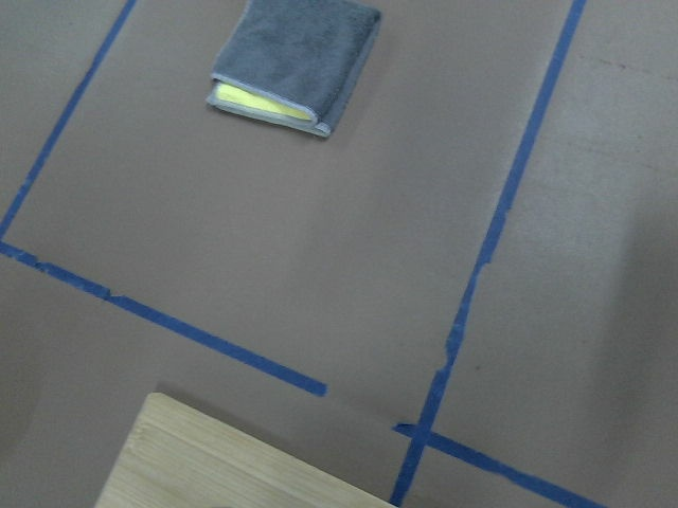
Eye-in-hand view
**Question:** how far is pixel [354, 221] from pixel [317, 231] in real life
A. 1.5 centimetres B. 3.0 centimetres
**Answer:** B. 3.0 centimetres

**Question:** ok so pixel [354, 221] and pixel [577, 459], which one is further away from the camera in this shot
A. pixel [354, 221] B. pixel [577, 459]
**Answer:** A. pixel [354, 221]

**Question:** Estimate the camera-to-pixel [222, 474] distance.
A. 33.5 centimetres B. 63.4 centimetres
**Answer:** A. 33.5 centimetres

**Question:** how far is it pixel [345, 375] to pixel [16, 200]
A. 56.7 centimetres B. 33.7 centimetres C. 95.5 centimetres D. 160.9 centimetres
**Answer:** B. 33.7 centimetres

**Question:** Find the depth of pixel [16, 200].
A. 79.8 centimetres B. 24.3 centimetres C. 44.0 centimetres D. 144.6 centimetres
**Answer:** C. 44.0 centimetres

